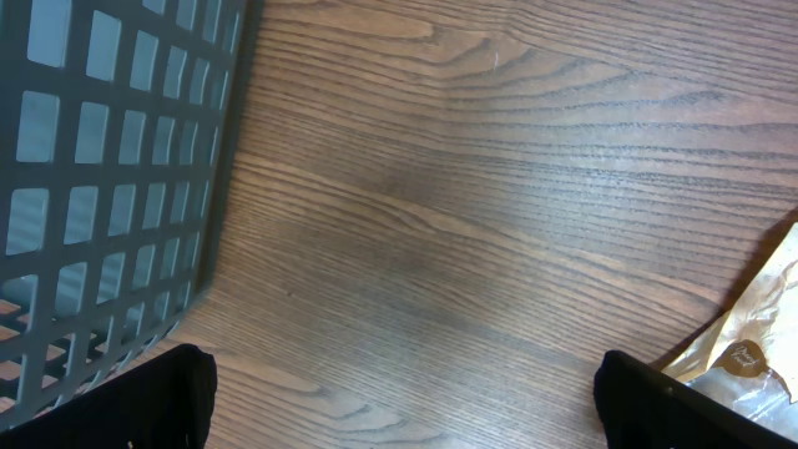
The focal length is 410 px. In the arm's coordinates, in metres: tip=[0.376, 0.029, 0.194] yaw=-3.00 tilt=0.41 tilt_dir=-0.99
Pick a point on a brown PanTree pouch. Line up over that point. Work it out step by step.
Brown PanTree pouch: pixel (736, 366)
Spot straight below the gripper: (450, 249)
Gap right in the picture ~ 0.174 m
Gap up in the picture ~ -0.060 m
Picture right, in the arm's axes = (cos(yaw), sin(yaw)) = (cos(-3.00), sin(-3.00)) = (-0.990, -0.141)
Picture up, in the arm's axes = (-sin(yaw), cos(yaw)) = (0.141, -0.990)
Move = gap right * picture right + gap up * picture up = 0.174 * (-0.990, -0.141) + (-0.060) * (0.141, -0.990) = (-0.181, 0.035) m
New position = tip + move = (0.376, 0.029) + (-0.181, 0.035) = (0.195, 0.064) m
Distance to move = sqrt((-0.181)**2 + 0.035**2) = 0.184 m
Already lined up (within 0.02 m)? 0.184 >= 0.02, so no
